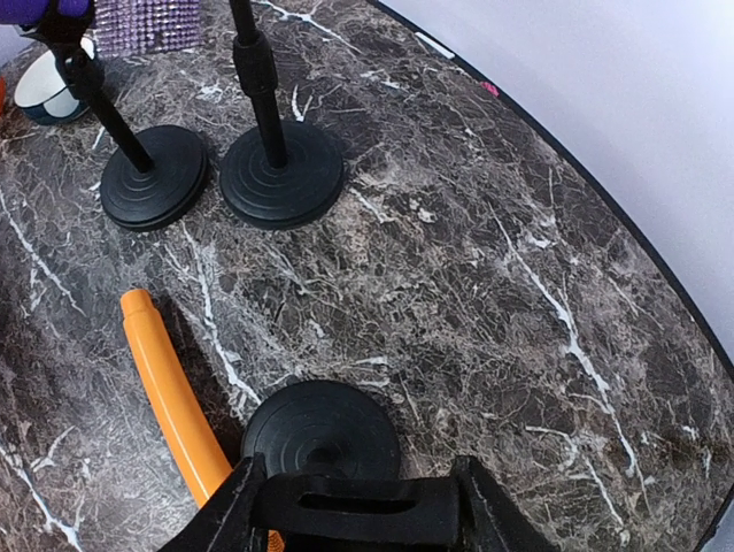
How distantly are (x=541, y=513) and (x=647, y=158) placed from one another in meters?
0.34

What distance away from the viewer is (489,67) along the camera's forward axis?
0.40m

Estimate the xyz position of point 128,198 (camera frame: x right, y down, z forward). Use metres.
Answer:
(-0.210, -0.069, 0.299)

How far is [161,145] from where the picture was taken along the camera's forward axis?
31.7cm

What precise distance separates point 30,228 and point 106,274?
130 mm

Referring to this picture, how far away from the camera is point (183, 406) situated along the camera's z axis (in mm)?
239

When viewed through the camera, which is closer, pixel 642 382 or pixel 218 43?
pixel 642 382

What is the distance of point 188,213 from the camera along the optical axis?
31.8 centimetres

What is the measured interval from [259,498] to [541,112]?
1.444 feet

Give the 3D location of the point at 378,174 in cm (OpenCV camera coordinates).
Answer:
(1.0, -9.0, 34.1)

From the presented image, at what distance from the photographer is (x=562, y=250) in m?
0.33

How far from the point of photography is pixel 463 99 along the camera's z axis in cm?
38.0

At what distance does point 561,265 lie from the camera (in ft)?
1.07

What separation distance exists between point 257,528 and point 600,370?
1.035 ft

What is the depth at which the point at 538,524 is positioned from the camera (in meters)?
0.25

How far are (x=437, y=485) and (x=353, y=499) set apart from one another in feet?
0.07

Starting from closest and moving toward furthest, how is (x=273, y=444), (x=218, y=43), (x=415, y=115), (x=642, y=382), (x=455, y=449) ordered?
(x=273, y=444)
(x=455, y=449)
(x=642, y=382)
(x=415, y=115)
(x=218, y=43)

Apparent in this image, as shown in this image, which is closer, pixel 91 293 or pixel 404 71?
pixel 91 293

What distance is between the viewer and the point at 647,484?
263 mm

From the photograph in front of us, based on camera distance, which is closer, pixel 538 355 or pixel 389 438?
pixel 389 438

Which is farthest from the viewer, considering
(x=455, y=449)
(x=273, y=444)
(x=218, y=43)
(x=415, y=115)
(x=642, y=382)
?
(x=218, y=43)

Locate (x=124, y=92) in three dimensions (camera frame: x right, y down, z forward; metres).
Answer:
(-0.280, -0.214, 0.364)

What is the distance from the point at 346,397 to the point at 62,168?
379 mm
